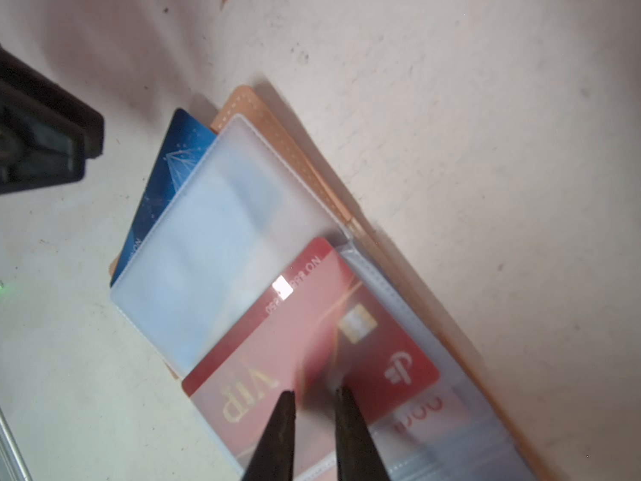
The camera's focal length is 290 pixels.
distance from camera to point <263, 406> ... 10.5cm
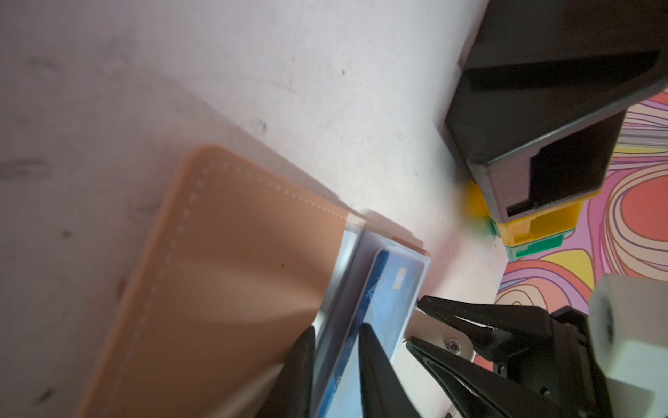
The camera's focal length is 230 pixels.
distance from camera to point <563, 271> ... 63.3cm
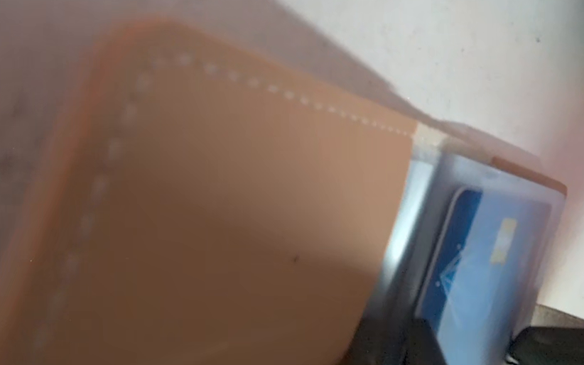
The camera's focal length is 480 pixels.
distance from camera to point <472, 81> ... 9.5cm
